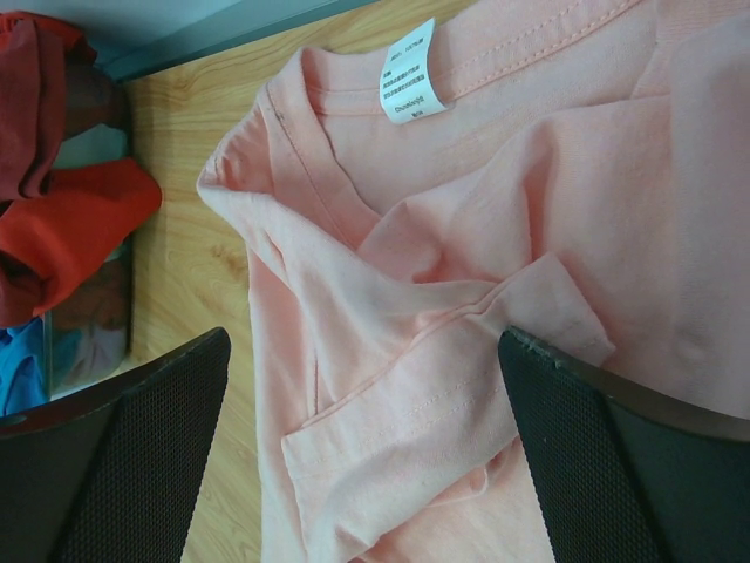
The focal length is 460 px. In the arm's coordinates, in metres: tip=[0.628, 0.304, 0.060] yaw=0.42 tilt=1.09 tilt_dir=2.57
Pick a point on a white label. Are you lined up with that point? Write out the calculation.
White label: pixel (407, 94)
Where the gripper would land if lowered straight down: (386, 338)
Gap right in the image ≈ 0.001 m
Gap up in the image ≈ 0.085 m
Image right, in the arm's axes = (cos(yaw), sin(yaw)) = (cos(0.42), sin(0.42)) = (0.913, 0.408)
Image up, in the arm's axes = (-sin(yaw), cos(yaw)) = (-0.408, 0.913)
Move = gap right × image right + gap up × image up = 0.001 × (0.913, 0.408) + 0.085 × (-0.408, 0.913) = (-0.034, 0.078) m
New position = tip + move = (0.628, 0.304) + (-0.034, 0.078) = (0.594, 0.382) m
Distance to move = √((-0.034)² + 0.078²) = 0.085 m
Lined up (within 0.02 m)? 0.085 ≥ 0.02, so no
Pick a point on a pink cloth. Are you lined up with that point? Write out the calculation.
Pink cloth: pixel (571, 205)
Where the gripper would land if lowered straight down: (386, 338)
Gap right in the image ≈ 0.056 m
Gap up in the image ≈ 0.041 m
Image right, in the arm's axes = (cos(yaw), sin(yaw)) = (cos(0.42), sin(0.42)) = (0.913, 0.408)
Image up, in the arm's axes = (-sin(yaw), cos(yaw)) = (-0.408, 0.913)
Move = gap right × image right + gap up × image up = 0.056 × (0.913, 0.408) + 0.041 × (-0.408, 0.913) = (0.034, 0.060) m
New position = tip + move = (0.628, 0.304) + (0.034, 0.060) = (0.662, 0.364) m
Distance to move = √(0.034² + 0.060²) = 0.069 m
Lined up (within 0.02 m)? 0.069 ≥ 0.02, so no
